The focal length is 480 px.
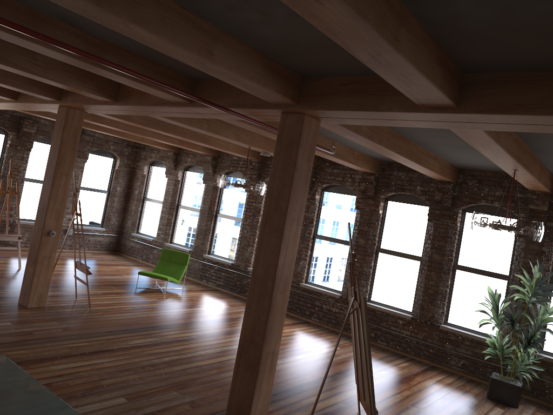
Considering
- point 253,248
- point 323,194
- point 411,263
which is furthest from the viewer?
point 253,248

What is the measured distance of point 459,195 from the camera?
8.23 metres

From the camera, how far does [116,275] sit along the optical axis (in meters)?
10.8

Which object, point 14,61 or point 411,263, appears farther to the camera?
point 411,263

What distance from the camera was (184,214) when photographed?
41.4 ft

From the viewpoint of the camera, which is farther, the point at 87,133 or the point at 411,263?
the point at 87,133

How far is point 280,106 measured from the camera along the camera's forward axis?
4.59 meters

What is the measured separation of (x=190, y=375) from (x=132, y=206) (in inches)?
348

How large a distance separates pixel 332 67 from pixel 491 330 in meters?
5.92

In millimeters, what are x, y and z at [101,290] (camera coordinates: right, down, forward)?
(-3318, 1994, 9085)

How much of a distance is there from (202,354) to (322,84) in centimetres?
414

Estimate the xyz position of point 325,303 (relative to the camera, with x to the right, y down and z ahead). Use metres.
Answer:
(0.97, 2.35, 9.53)

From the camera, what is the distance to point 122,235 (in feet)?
45.4

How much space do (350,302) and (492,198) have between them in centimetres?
453

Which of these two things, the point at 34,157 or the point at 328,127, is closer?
the point at 328,127

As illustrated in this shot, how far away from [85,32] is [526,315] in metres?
7.03

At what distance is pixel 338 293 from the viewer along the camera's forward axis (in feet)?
31.3

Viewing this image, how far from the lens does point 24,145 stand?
11446 millimetres

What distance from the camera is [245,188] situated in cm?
810

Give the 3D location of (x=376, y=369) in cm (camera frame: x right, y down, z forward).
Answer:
(153, 281, 730)

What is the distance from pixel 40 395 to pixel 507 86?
12.9 ft

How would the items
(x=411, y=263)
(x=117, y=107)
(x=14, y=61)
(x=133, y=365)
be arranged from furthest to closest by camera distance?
(x=411, y=263), (x=117, y=107), (x=133, y=365), (x=14, y=61)

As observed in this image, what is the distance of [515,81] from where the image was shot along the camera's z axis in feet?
11.0
